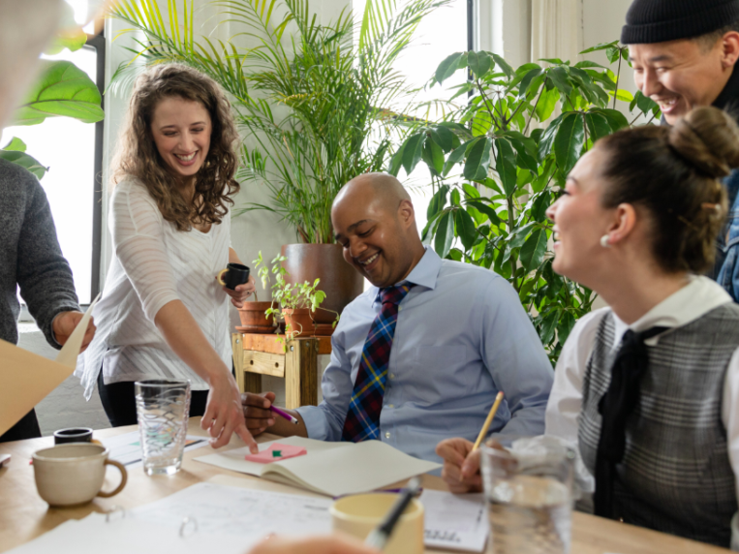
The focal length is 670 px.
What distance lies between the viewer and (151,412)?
1.11 m

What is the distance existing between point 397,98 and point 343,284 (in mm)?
1276

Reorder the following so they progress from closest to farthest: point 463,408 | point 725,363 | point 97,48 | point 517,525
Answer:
1. point 517,525
2. point 725,363
3. point 463,408
4. point 97,48

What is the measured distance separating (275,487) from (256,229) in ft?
8.66

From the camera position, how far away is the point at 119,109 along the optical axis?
10.5ft

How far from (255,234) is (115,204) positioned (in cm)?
197

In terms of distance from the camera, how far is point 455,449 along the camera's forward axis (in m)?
1.06

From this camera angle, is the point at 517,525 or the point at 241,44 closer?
the point at 517,525

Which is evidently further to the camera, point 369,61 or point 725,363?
point 369,61

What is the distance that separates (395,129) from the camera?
3691 millimetres

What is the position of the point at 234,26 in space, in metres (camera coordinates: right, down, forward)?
(-0.70, -1.29, 3.39)

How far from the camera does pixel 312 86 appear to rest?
128 inches

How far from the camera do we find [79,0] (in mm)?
389

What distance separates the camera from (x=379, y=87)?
3.45 m

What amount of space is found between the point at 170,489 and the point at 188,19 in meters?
2.78

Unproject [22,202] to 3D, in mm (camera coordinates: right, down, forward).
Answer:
(-825, -176, 1548)

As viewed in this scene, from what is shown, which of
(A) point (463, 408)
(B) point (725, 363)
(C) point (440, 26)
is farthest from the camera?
(C) point (440, 26)

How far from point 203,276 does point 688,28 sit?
125 cm

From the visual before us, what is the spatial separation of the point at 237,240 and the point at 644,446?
2753 mm

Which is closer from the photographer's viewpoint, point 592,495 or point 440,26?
point 592,495

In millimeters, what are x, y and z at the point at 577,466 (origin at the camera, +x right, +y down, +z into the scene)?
(340, 310, 1117)

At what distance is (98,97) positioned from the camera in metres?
2.10

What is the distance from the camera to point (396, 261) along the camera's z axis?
1.81 metres
